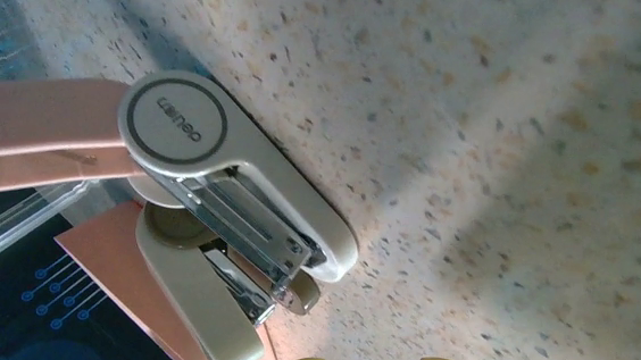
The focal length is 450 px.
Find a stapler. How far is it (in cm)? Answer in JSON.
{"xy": [239, 236], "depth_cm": 11.0}
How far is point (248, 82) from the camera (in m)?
0.098
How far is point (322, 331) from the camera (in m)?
0.192
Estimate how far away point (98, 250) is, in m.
0.238
